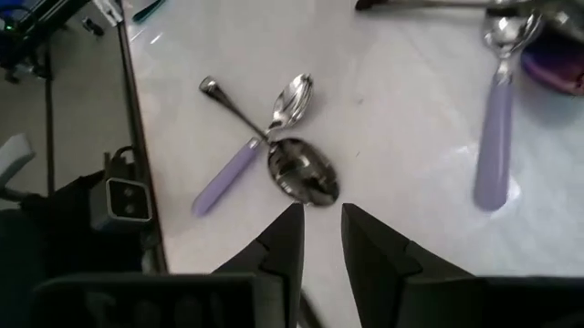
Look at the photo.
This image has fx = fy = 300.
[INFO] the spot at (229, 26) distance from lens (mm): 339
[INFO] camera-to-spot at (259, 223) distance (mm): 254
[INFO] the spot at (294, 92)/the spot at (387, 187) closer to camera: spot at (387, 187)
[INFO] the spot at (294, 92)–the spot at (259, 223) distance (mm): 117
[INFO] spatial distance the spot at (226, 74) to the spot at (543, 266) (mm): 310
